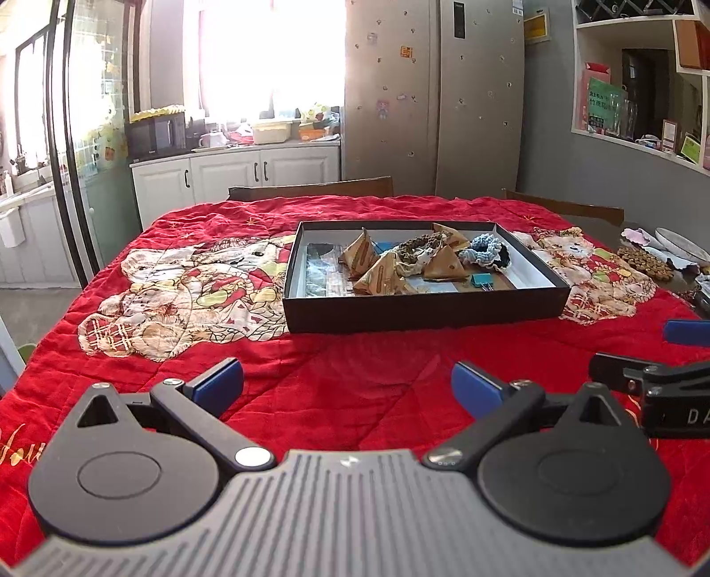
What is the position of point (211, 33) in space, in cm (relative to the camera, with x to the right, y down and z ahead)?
(-100.9, -179.5, 172.5)

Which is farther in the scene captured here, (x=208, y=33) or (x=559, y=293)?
(x=208, y=33)

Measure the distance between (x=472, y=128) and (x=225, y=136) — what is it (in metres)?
1.447

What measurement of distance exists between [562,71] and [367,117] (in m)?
0.983

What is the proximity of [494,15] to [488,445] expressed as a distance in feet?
6.002

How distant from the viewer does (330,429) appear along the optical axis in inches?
8.71

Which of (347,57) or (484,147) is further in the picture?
(484,147)

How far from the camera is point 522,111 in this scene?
1.359m

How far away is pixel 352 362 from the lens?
287mm

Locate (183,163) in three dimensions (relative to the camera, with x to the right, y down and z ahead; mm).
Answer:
(-1014, -718, 1732)

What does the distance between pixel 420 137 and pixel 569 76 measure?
808 mm

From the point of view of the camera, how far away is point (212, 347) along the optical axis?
0.297 metres

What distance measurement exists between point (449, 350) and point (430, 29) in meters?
1.522

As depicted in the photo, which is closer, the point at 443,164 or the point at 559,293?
the point at 559,293

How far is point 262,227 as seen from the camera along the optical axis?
574 mm

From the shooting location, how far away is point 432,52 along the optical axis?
1221mm

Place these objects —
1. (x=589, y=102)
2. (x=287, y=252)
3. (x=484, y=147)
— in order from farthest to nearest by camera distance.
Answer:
(x=484, y=147) > (x=589, y=102) > (x=287, y=252)

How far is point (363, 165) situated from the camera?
4.862ft

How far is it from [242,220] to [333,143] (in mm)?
1331

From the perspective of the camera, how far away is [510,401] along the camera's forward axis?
0.265 ft

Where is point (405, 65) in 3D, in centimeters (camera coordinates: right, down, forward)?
(24.9, -98.4, 125.3)

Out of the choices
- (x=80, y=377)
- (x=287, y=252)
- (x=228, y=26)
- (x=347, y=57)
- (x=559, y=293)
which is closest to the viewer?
(x=80, y=377)

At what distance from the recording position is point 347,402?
0.245 metres
